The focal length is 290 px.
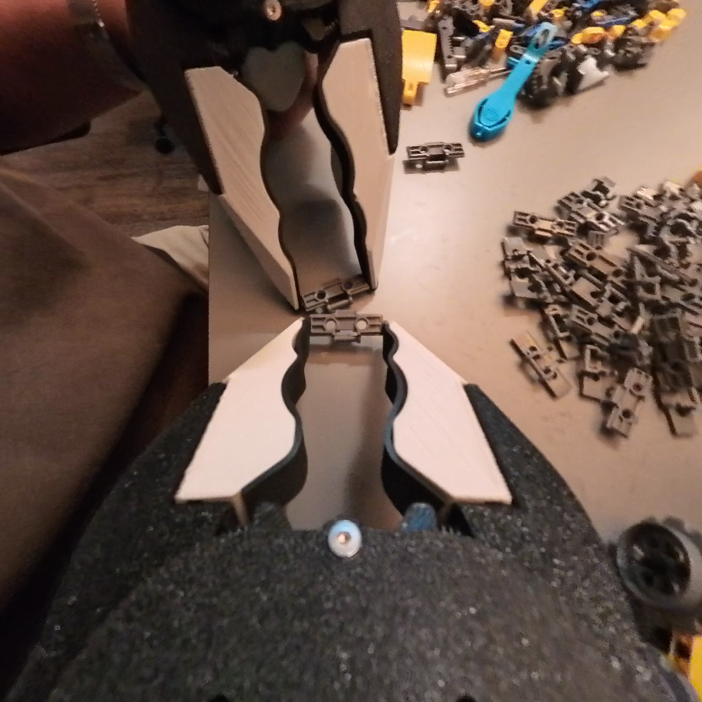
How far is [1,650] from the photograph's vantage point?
10.5 cm

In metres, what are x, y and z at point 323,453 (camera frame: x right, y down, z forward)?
(-0.014, 0.052, 0.149)

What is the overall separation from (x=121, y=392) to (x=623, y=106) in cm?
37.7

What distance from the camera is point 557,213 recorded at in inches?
7.57

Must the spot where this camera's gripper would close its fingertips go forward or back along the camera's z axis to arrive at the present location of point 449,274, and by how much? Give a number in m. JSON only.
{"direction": "forward", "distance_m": 0.026}

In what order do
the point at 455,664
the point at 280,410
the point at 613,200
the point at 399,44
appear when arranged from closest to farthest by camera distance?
the point at 455,664, the point at 280,410, the point at 399,44, the point at 613,200

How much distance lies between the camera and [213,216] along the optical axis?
18.6cm

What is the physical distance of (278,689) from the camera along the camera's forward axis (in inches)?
1.46

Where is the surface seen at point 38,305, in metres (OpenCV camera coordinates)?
(-0.133, -0.019, 0.125)

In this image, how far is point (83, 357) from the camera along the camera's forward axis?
0.421 feet

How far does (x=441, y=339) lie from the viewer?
0.167 m

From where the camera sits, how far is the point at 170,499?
0.062 meters

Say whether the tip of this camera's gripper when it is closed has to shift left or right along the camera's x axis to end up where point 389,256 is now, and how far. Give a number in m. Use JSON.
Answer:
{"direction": "right", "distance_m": 0.024}

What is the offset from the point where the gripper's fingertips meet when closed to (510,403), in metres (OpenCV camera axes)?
(0.086, 0.043, 0.005)

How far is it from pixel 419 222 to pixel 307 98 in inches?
3.59

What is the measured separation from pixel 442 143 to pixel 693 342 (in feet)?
0.588

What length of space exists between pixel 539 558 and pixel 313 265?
0.537 feet

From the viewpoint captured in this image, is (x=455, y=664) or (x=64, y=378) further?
(x=64, y=378)

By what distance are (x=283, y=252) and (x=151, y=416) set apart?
104 millimetres

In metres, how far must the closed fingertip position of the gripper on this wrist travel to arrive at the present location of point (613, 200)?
0.199

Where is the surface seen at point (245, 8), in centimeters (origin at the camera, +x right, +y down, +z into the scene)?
(-3.7, -11.9, 10.2)

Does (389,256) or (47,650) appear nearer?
(47,650)

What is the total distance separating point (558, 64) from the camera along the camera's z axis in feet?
0.660

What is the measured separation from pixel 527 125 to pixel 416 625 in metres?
0.290

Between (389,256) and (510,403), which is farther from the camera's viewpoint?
(389,256)

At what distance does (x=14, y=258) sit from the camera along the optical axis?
12.6 cm

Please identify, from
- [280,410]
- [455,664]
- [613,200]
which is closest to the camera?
[455,664]
